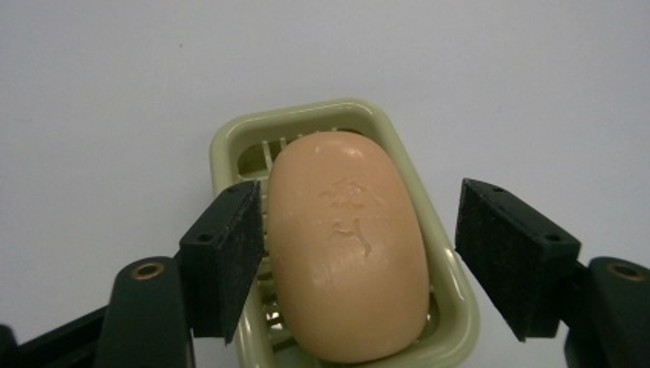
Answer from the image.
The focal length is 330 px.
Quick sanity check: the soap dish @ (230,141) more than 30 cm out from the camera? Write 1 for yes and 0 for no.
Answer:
0
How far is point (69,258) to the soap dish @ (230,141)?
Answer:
approximately 9.0 cm
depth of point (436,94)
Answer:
approximately 21.4 cm
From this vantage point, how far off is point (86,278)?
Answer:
approximately 14.6 cm
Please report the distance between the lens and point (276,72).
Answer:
approximately 21.5 cm
